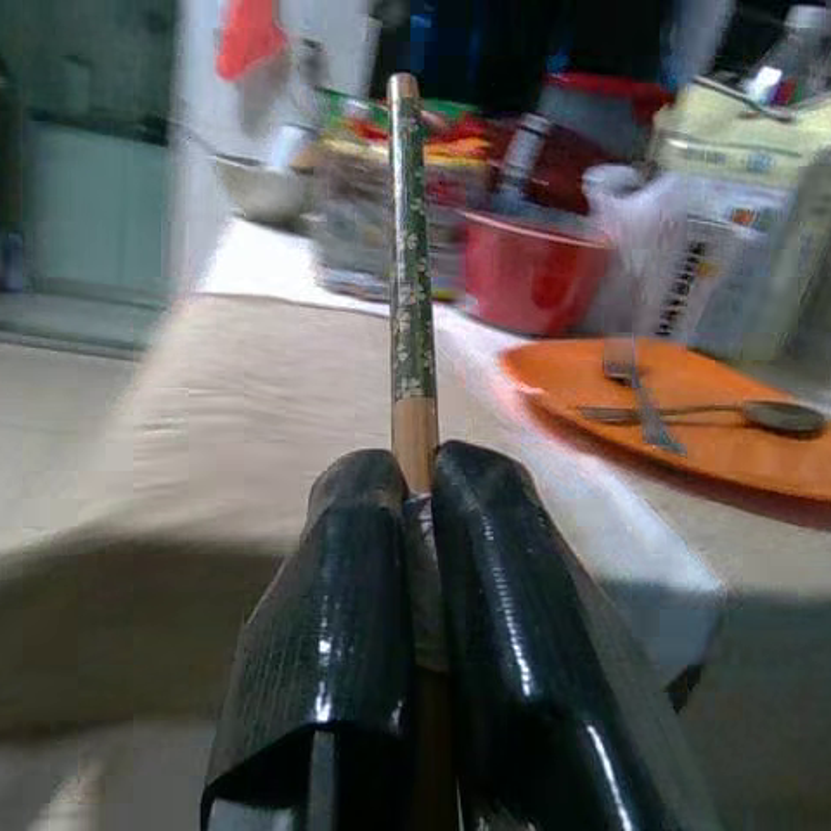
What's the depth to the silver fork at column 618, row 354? approximately 0.499 m
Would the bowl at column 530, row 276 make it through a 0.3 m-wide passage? yes
